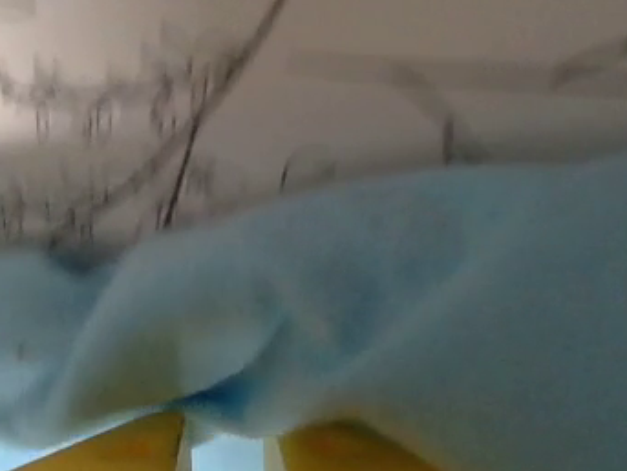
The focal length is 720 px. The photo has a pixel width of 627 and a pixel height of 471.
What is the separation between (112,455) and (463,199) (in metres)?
0.046

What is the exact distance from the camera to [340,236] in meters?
0.080

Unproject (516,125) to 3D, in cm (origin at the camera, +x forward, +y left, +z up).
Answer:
(6.9, -1.9, 1.1)

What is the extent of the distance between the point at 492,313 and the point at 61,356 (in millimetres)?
56

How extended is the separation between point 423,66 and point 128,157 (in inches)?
1.46

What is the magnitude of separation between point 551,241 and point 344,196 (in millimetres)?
21

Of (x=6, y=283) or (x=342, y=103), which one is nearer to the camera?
(x=342, y=103)

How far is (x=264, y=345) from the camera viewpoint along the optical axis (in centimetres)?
8.8

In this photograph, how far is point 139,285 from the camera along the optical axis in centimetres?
8.8

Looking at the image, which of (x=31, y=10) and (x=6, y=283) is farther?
(x=6, y=283)

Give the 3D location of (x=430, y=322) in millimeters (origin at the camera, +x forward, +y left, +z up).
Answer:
(82, -13, -9)

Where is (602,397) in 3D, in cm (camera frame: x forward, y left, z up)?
(8.3, -3.1, -1.7)

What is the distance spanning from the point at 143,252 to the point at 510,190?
0.044 m

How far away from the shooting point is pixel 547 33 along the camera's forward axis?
0.063m

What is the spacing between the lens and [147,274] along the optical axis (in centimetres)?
8.7

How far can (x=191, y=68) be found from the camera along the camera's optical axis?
74mm

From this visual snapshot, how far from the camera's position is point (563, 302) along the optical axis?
3.08 inches

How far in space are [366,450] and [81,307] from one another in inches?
1.61

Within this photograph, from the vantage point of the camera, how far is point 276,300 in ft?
0.277

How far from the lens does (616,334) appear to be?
0.260ft

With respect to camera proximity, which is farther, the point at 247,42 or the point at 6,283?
the point at 6,283
